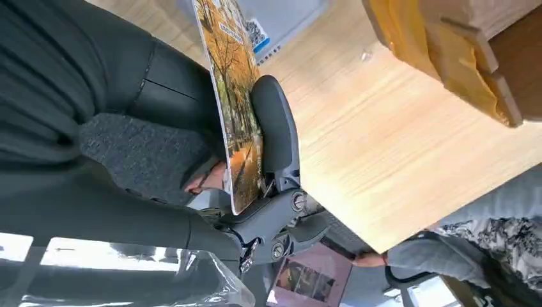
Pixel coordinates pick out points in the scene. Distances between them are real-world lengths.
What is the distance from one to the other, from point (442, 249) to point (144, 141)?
3.593ft

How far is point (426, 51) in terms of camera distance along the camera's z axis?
165 millimetres

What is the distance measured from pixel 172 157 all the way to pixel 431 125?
104.4 cm

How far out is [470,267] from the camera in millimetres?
755

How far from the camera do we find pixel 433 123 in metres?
0.33

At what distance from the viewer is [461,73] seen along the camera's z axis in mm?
145

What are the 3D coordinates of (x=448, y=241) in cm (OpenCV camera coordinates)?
(50.9, 24.8, 78.9)

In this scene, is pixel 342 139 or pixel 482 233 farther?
pixel 482 233

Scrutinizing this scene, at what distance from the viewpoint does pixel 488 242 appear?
0.61m

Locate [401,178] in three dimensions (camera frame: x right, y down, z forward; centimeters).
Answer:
(17.9, 3.1, 37.9)

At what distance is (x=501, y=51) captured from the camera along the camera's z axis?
0.16m

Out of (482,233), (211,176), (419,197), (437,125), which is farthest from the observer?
(211,176)

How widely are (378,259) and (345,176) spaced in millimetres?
666

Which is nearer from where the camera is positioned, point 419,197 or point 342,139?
point 342,139

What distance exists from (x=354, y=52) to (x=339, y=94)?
1.60 inches

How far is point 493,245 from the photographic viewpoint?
599mm

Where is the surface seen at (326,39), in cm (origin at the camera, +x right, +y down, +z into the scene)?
(4.6, -9.5, 22.7)

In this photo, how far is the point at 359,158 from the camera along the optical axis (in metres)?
0.33

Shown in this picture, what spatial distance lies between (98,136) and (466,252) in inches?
50.04

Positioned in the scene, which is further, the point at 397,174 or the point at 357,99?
the point at 397,174

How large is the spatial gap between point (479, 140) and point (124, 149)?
112.7 cm

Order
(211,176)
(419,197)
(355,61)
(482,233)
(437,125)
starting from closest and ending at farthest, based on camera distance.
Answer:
(355,61) → (437,125) → (419,197) → (482,233) → (211,176)

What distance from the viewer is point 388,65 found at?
0.26m
